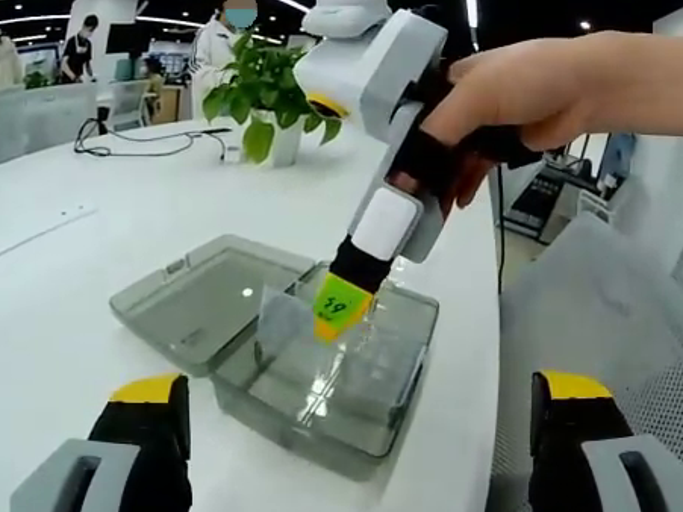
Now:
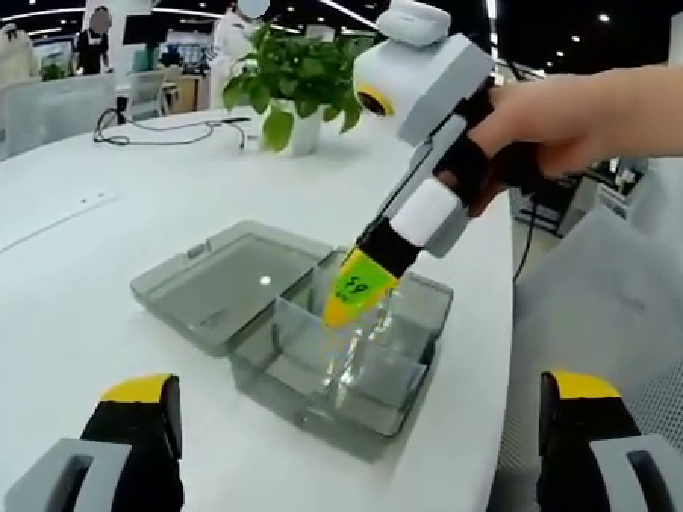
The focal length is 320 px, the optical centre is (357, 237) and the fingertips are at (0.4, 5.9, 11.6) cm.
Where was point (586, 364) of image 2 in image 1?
[576, 367]
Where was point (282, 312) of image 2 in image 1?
[264, 329]
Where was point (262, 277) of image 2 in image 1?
[245, 290]
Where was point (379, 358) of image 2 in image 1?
[365, 374]
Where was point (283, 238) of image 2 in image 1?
[264, 252]
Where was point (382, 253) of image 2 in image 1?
[351, 271]
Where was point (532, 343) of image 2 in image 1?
[519, 353]
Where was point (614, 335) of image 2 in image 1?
[602, 340]
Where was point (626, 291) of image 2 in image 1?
[611, 295]
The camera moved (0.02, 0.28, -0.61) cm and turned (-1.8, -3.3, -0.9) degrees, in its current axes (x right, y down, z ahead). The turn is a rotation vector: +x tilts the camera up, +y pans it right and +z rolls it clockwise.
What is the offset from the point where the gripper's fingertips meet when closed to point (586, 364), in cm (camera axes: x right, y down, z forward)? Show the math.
Same point in image 1: (576, 367)
Lens distortion: too large to triangulate
Estimated depth ≈ 20.1 cm
Right of the camera ≈ 19.3 cm
Down from the camera ≈ 10.7 cm
From the fingertips = (right, down, depth) - fingertips = (19.3, 10.7, 20.1) - (0.4, 5.9, 11.6) = (18.9, 4.8, 8.5) cm
Is that point where the fingertips would close? no
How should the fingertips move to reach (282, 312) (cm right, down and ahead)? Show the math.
Same point in image 1: (264, 329)
Lens distortion: small
With the camera's turn undone = (264, 329) rotated by (1.8, 3.3, 0.9) degrees = (283, 316)
Shift in y = 316 - 312 = 4 px, too small to triangulate
Estimated depth ≈ 21.6 cm
Right of the camera ≈ -5.3 cm
Down from the camera ≈ 5.3 cm
From the fingertips = (right, down, depth) - fingertips = (-5.3, 5.3, 21.6) - (0.4, 5.9, 11.6) = (-5.7, -0.6, 10.0) cm
Is that point where the fingertips would close? no
